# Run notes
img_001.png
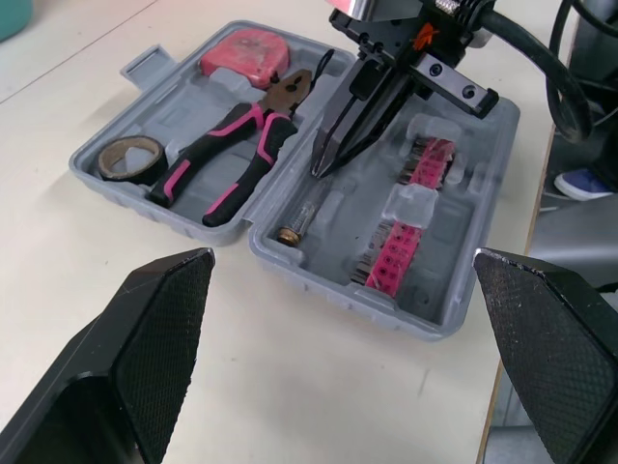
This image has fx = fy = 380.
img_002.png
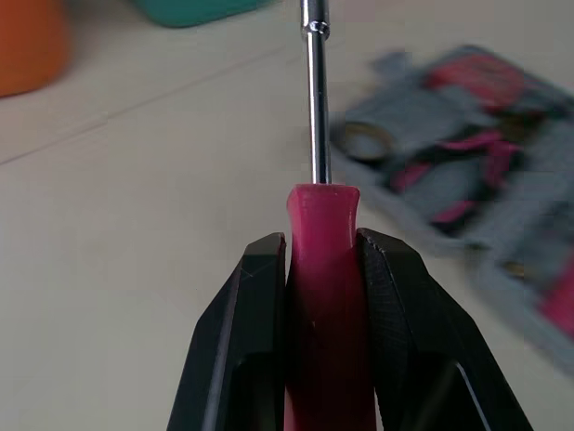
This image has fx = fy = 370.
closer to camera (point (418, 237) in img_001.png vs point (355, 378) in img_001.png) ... point (355, 378) in img_001.png
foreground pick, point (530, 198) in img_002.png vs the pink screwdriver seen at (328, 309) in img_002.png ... pink screwdriver seen at (328, 309) in img_002.png
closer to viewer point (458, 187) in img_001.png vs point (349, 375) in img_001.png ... point (349, 375) in img_001.png
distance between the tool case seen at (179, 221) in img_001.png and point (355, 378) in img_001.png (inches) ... 5.0
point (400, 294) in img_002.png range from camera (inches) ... 2.6
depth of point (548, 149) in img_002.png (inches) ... 9.8
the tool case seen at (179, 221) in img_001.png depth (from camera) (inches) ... 8.5
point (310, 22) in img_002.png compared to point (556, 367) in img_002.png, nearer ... point (310, 22) in img_002.png
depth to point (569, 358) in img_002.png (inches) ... 6.7
